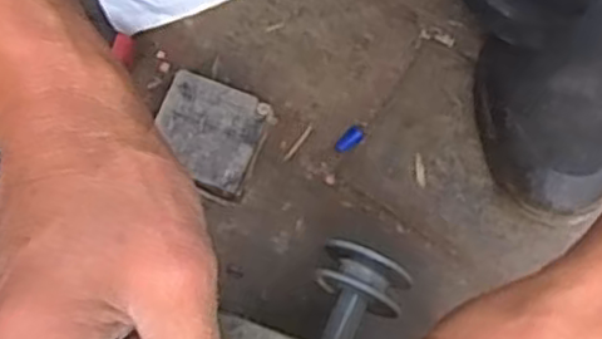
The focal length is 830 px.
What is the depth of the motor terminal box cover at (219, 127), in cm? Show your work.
Opposite edges: (155, 114), (255, 154)
True size ≈ 6.5 cm
Apparent size = √((255 − 155)² + (154 − 114)²) = 108 px
Distance = focal length × true size / apparent size = 830 × 6.5 / 108 = 50.0 cm
